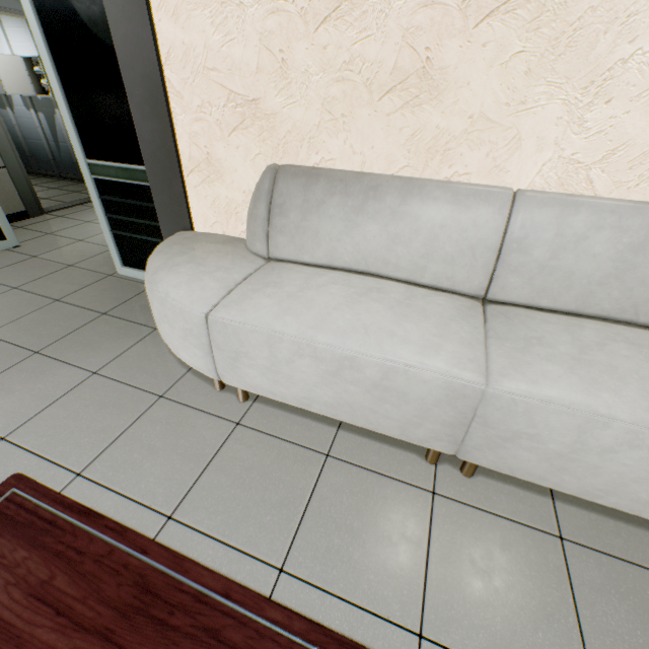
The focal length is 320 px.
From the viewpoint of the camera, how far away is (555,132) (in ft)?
4.66

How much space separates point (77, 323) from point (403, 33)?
8.76ft

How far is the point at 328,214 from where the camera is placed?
1714mm

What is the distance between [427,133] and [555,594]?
6.46 feet

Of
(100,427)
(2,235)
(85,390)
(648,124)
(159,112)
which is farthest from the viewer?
(2,235)

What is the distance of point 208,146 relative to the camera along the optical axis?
202 centimetres

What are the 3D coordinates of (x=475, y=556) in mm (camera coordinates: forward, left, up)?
(1244, -577, -888)

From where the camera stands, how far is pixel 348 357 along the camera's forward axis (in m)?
1.32

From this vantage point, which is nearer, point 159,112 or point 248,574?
point 248,574

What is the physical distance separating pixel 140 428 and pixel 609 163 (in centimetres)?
252

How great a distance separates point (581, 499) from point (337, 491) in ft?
3.57

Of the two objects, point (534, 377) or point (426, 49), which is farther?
point (426, 49)

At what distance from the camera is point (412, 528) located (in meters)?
1.32

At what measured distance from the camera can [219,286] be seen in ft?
5.39

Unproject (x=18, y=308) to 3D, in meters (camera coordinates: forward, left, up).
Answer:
(2.50, 2.36, 0.12)

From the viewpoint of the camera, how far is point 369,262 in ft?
5.63

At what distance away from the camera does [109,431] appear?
164 cm

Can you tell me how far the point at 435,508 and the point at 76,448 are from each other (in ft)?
5.51

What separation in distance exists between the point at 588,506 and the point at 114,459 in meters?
2.14

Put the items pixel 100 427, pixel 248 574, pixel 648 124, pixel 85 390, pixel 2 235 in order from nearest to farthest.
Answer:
pixel 248 574 → pixel 648 124 → pixel 100 427 → pixel 85 390 → pixel 2 235

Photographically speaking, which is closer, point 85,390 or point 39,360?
point 85,390

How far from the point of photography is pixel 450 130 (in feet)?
5.08

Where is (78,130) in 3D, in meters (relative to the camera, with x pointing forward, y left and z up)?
(2.38, 1.80, 1.42)
